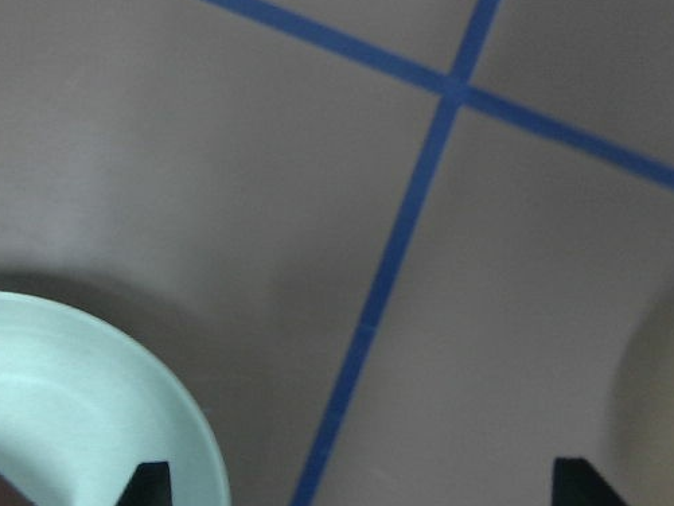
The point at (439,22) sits 0.278 metres from the camera.
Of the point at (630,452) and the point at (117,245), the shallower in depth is the point at (117,245).
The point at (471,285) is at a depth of 0.297 metres.
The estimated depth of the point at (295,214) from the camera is 0.282 metres.
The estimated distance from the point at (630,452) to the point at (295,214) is 0.206 metres.
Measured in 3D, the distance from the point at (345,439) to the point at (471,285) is 0.095 metres.
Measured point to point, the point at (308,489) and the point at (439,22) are 0.226 metres apart.
